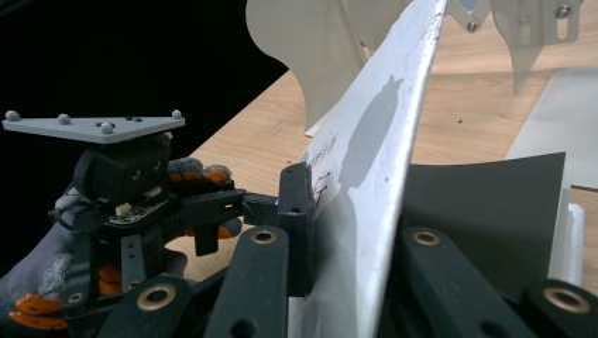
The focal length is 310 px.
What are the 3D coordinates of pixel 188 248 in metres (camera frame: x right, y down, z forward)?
(-0.122, 0.089, 0.338)

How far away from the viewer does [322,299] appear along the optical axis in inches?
2.98

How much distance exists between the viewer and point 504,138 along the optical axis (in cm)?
23.9

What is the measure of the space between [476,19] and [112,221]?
1.133 ft

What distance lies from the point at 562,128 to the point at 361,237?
0.231m

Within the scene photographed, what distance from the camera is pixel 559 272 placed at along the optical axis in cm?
16.0

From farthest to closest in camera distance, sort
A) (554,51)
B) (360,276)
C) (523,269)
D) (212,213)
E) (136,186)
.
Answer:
(554,51), (212,213), (136,186), (523,269), (360,276)

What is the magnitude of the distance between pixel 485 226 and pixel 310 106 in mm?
250

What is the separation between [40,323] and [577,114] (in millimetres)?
380

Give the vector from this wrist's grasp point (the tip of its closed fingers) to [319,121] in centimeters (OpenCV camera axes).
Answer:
(1.8, -6.7, 28.5)

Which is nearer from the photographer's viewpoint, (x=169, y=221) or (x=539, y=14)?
(x=169, y=221)

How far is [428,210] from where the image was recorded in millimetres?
221

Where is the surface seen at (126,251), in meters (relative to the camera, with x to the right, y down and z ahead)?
(-0.086, 0.041, 0.152)

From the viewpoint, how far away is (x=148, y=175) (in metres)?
0.195

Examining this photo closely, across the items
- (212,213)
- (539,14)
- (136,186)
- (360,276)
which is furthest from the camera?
(539,14)

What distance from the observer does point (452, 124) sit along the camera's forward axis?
280 millimetres

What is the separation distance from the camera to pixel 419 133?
0.292 metres

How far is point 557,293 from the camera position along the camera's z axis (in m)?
0.055

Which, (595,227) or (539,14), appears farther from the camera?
(539,14)

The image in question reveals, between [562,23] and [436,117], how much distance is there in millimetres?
116

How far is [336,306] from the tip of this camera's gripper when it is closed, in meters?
0.050

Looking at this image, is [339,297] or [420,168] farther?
[420,168]

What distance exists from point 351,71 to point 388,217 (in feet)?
1.243

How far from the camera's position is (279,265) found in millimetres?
62

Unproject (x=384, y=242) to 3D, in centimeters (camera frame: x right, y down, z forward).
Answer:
(1.9, 1.6, 6.6)

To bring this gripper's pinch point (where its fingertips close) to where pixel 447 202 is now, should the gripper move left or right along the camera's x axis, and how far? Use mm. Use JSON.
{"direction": "right", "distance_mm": 98}

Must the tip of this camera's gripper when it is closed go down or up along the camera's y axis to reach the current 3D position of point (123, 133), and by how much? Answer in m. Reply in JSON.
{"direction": "up", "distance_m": 0.027}
